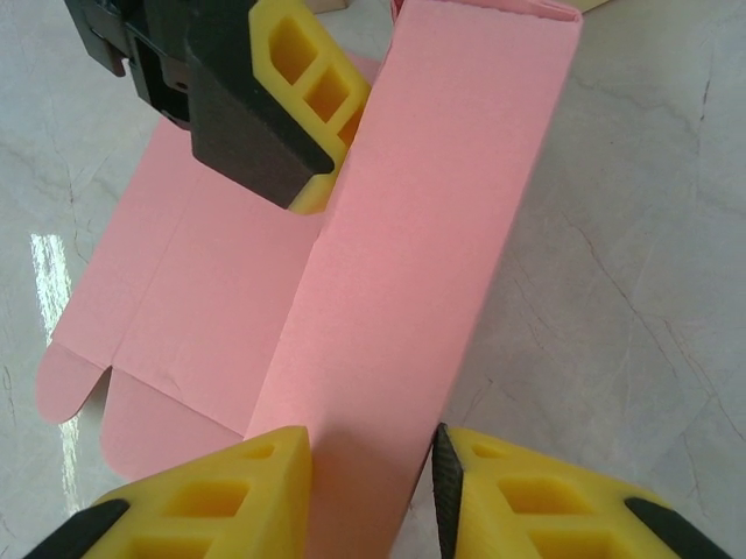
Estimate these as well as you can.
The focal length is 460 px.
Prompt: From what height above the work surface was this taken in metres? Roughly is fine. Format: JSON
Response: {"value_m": 0.19}

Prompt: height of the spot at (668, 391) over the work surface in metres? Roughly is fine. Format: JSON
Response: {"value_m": 0.00}

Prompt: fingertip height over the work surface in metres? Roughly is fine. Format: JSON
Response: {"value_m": 0.10}

